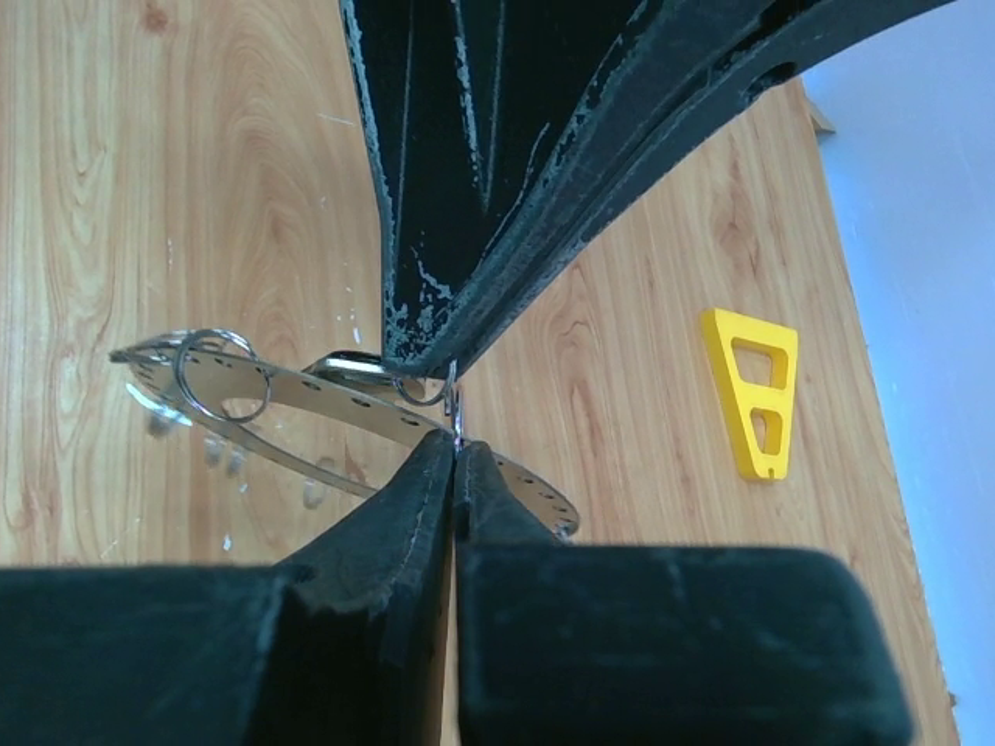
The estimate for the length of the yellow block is 123 millimetres.
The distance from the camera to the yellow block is 506 millimetres.
